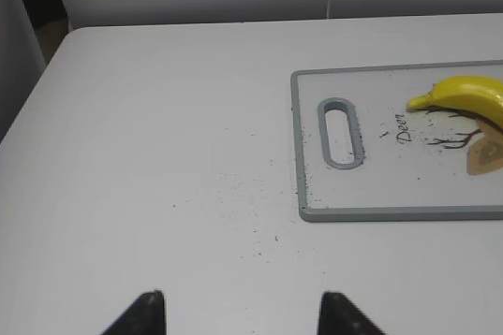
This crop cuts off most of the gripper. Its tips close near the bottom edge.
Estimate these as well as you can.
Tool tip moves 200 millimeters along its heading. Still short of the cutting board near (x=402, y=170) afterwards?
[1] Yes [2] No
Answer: 1
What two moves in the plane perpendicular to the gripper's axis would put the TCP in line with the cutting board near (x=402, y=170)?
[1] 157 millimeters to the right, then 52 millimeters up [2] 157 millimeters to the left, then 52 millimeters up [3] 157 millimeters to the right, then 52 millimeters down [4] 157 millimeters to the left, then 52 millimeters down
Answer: 3
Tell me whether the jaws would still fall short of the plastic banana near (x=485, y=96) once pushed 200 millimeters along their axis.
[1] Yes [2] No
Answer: 1
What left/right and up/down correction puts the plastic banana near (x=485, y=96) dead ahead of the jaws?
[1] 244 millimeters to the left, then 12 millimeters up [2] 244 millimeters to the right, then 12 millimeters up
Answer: 2
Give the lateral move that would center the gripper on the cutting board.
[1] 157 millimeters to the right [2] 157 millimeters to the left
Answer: 1
